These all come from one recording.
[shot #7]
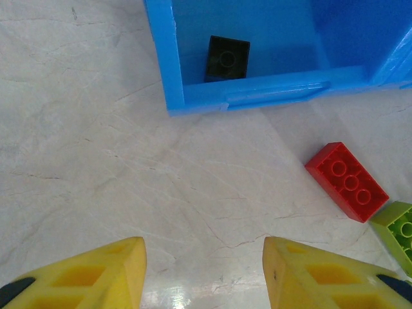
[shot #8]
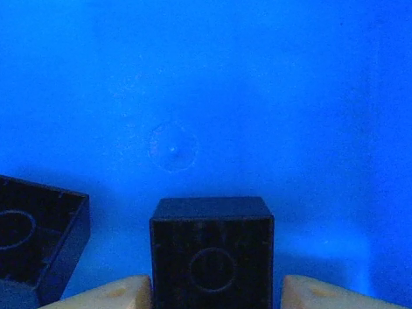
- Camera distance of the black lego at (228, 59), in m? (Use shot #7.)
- About 0.198 metres
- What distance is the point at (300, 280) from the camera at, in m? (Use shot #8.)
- About 0.083 metres
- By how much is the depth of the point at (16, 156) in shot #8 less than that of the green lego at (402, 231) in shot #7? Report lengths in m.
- 0.107 metres
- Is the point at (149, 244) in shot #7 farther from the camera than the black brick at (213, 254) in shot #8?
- Yes
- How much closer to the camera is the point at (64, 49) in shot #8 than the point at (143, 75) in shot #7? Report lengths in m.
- 0.113 metres
